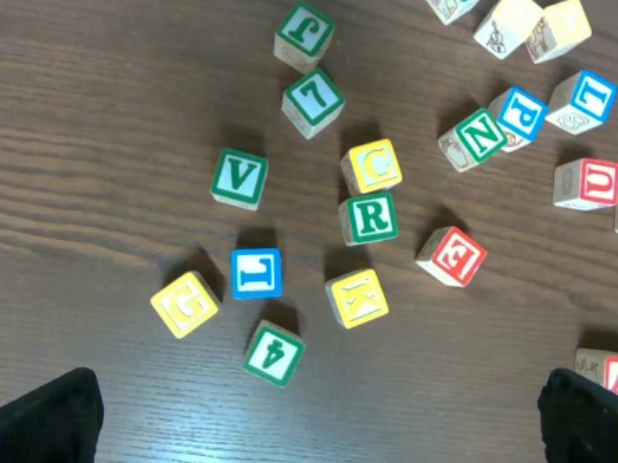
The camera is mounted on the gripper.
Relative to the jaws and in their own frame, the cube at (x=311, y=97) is 0.4cm to the left, 2.5cm up and 22.9cm forward.
